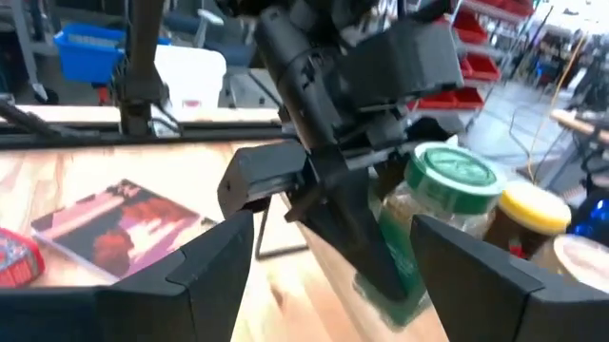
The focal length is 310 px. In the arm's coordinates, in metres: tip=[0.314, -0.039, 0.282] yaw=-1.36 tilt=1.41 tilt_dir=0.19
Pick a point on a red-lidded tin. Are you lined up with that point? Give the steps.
Red-lidded tin: at (22, 262)
Going straight down, the gripper lands: below the image
Offset right in the image ≈ -0.285 m
Offset up in the image ≈ 0.152 m
Image right, in the arm's axes = (cos(yaw), sin(yaw)) = (cos(-1.36), sin(-1.36)) = (0.209, -0.978)
Image up, in the arm's axes = (-sin(yaw), cos(yaw)) = (0.978, 0.209)
Move = offset right × image right + offset up × image up = -0.285 × (0.209, -0.978) + 0.152 × (0.978, 0.209) = (0.089, 0.310) m
New position = tip + move = (0.314, -0.039) + (0.089, 0.310) = (0.403, 0.271) m
Length of the move = √(0.089² + 0.310²) = 0.323 m
Lined up (within 0.02 m)? 0.323 ≥ 0.02, so no
